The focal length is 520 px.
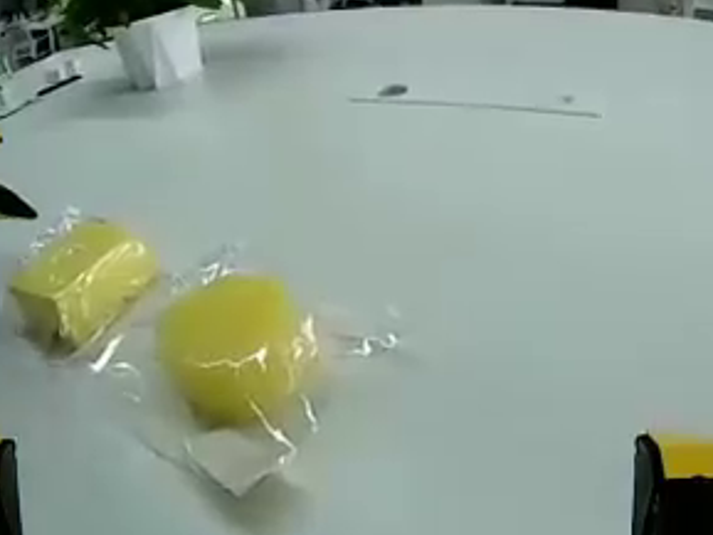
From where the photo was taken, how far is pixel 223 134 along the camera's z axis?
1.898 feet

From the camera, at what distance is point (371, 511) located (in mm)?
207

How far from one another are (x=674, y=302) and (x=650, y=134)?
241 mm

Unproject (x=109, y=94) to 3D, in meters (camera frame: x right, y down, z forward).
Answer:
(-0.456, -0.314, 0.846)

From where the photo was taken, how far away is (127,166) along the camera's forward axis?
1.804 feet

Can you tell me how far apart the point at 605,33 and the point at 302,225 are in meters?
0.676

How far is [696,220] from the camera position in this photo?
322mm

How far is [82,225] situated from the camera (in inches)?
14.25

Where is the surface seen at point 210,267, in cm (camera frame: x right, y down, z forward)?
(-10.5, 0.1, 36.5)

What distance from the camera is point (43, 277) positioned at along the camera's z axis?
0.313m

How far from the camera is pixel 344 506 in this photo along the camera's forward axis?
210 millimetres

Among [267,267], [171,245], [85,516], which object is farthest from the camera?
[171,245]

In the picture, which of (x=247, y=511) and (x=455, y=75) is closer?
(x=247, y=511)

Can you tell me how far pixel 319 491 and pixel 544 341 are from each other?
0.140 m

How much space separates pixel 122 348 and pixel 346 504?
0.181 m

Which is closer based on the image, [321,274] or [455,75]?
[321,274]

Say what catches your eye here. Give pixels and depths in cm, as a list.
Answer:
- round yellow block (238, 348): 24.0 cm
- square yellow block (85, 282): 30.5 cm
- white table (571, 277): 30.3 cm

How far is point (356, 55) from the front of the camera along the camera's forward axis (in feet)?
2.523
